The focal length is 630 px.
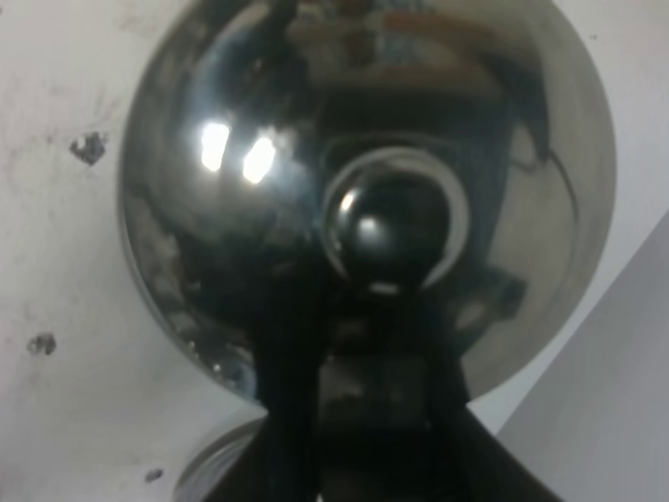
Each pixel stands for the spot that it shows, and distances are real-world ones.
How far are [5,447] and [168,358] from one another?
2.87 inches

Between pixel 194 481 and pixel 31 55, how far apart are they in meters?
0.23

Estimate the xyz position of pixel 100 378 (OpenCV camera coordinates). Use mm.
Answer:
(-97, 52, 264)

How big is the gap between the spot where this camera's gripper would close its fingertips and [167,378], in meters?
0.18

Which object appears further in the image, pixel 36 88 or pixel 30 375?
pixel 30 375

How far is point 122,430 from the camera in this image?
0.10m

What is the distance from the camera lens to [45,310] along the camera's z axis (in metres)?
0.23

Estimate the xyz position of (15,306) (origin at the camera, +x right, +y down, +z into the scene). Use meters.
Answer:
(-0.113, 0.019, 0.226)

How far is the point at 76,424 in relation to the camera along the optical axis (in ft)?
0.90

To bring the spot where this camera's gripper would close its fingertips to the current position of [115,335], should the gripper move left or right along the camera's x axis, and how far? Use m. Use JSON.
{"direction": "left", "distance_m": 0.090}

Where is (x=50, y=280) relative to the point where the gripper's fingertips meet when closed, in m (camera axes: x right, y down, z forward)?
(-0.103, -0.020, 0.106)

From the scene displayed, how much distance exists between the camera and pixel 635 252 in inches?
16.12

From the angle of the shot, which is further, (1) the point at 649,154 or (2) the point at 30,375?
(1) the point at 649,154

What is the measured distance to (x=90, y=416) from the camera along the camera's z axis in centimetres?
27.5

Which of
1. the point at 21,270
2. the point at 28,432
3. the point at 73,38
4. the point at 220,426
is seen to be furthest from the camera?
the point at 220,426

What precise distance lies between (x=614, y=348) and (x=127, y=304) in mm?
356

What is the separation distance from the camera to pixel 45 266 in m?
0.22

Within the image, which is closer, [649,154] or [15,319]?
[15,319]

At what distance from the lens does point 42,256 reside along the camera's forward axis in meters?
0.22

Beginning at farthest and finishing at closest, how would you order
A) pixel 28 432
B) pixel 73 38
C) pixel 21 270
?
pixel 28 432
pixel 21 270
pixel 73 38

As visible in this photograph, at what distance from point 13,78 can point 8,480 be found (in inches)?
7.10

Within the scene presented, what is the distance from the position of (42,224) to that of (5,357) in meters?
0.06

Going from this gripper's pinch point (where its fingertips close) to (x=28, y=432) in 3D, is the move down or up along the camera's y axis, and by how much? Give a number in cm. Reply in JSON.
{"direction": "down", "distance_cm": 4.4}

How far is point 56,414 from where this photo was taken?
26.5 cm

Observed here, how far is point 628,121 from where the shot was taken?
32.6 centimetres

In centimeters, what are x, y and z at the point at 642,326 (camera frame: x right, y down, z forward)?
(21.1, 5.1, 44.4)

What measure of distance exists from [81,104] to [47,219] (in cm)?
4.2
